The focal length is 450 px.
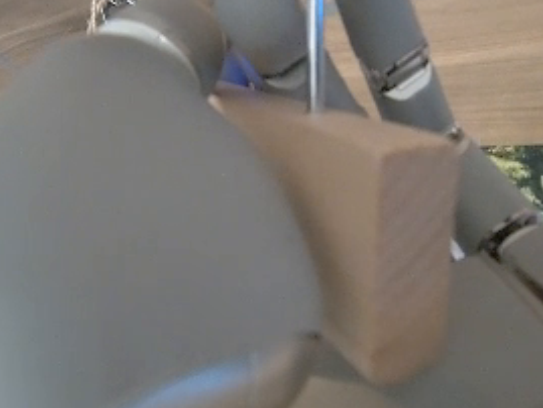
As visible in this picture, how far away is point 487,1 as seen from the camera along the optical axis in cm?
33.5

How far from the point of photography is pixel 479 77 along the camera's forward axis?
423 mm

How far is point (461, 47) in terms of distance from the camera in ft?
1.276

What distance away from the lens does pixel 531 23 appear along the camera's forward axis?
0.345 meters
